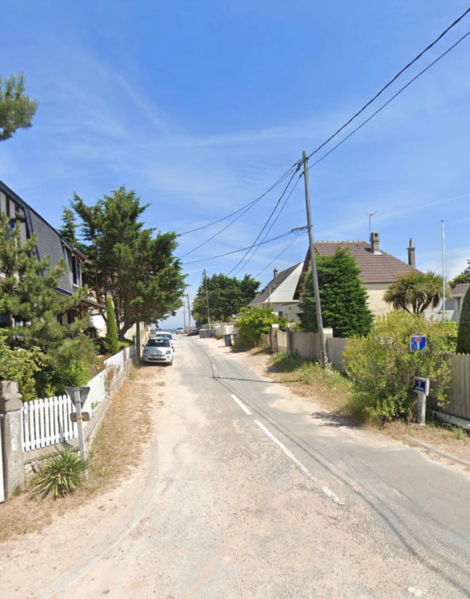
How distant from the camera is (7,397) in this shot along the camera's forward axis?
602 cm

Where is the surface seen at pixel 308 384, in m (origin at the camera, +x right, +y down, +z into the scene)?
(2.82, 3.28, 14.74)

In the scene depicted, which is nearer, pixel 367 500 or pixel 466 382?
pixel 367 500

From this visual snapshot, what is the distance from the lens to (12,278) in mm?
7928

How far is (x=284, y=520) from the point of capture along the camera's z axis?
16.0ft

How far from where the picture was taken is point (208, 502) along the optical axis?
550 cm

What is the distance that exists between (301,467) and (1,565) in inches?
176

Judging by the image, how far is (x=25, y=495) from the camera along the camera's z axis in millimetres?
5823

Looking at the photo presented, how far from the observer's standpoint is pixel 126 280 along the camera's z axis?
2285 centimetres

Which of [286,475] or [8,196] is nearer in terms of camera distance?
[286,475]

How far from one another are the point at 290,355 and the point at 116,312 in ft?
39.7

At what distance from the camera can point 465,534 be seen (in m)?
4.34

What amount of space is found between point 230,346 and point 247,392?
20716 millimetres

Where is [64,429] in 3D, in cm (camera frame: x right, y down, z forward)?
(-320, 244, 715)

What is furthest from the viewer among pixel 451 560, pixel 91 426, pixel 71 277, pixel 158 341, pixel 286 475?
pixel 158 341

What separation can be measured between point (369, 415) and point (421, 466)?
2.65 meters

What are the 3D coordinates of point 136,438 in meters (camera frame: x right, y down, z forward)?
(-2.27, 3.22, 8.82)

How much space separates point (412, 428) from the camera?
843cm

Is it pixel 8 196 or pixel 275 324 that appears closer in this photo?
pixel 8 196

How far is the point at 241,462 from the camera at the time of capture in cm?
703

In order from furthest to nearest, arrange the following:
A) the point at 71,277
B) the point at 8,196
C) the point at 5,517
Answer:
the point at 71,277 → the point at 8,196 → the point at 5,517

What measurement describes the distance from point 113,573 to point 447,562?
344 cm

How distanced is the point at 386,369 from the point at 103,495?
6.46 meters
